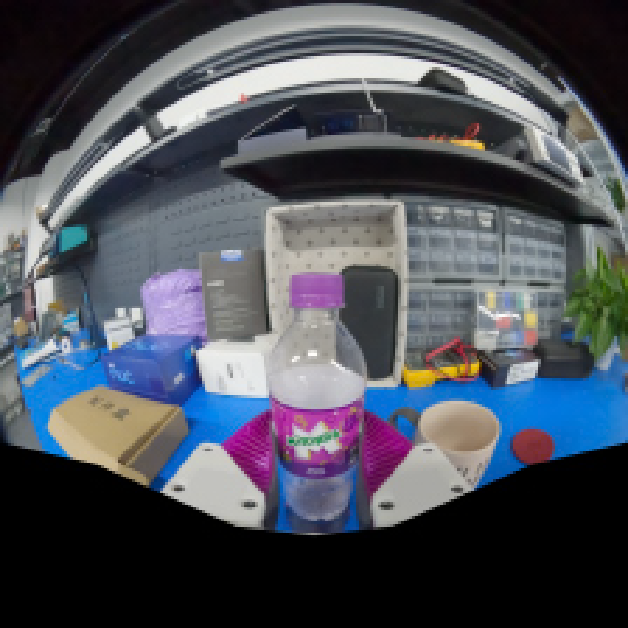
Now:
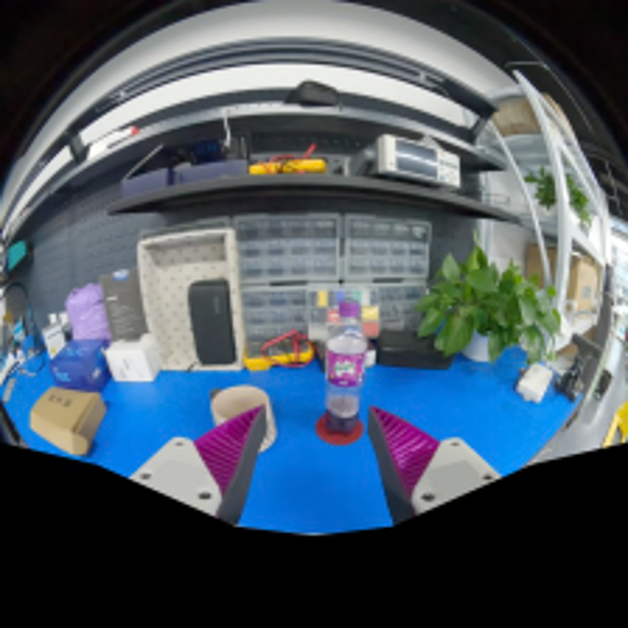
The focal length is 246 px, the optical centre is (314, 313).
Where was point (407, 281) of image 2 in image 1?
[552, 287]
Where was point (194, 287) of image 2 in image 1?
[351, 271]
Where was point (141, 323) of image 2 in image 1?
[258, 320]
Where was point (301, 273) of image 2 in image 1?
[466, 269]
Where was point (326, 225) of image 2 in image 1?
[487, 217]
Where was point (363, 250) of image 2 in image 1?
[518, 249]
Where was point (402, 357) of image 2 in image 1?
[560, 367]
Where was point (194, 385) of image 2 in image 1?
hidden
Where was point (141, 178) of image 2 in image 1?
[268, 137]
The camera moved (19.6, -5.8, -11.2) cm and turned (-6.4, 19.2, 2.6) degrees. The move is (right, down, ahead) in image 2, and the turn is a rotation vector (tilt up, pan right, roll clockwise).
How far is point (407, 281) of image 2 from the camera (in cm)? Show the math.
Match in image 1: (552, 287)
Lens distortion: too large to triangulate
Depth ≈ 70.4 cm
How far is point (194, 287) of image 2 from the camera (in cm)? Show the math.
Match in image 1: (351, 271)
Lens distortion: too large to triangulate
Depth ≈ 51.3 cm
